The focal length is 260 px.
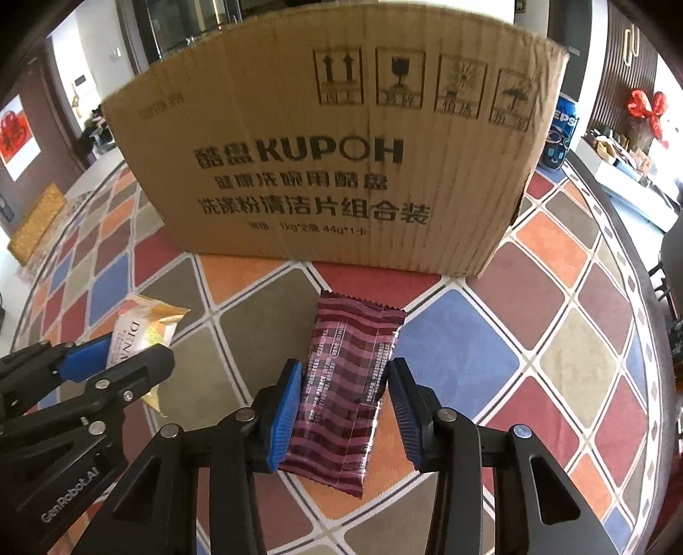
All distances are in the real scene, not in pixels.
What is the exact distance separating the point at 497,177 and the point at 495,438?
10.1cm

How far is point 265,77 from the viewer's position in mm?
69

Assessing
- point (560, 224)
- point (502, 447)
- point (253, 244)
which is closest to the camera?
point (502, 447)

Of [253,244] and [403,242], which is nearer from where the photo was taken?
[403,242]

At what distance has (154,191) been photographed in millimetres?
128

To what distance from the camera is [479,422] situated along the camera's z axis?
0.382 feet

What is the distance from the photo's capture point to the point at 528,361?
5.11 inches

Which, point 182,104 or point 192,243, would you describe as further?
point 192,243

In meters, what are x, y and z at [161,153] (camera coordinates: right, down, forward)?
(-0.100, -0.077, 0.102)

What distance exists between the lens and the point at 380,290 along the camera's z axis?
0.164 metres

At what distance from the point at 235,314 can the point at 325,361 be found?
80mm

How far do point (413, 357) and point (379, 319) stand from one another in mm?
34

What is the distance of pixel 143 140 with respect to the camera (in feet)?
0.305

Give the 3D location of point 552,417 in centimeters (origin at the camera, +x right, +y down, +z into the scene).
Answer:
(12.5, 7.4, 10.9)

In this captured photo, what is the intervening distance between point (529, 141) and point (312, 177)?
9.6cm

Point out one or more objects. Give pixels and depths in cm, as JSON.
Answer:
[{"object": "patterned tablecloth", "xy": [555, 342], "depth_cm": 13.3}, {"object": "tall cardboard box", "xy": [342, 171], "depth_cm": 10.7}, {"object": "maroon striped packet", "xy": [342, 397], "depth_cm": 11.1}]

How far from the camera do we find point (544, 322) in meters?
0.141

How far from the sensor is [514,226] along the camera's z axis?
0.187 metres
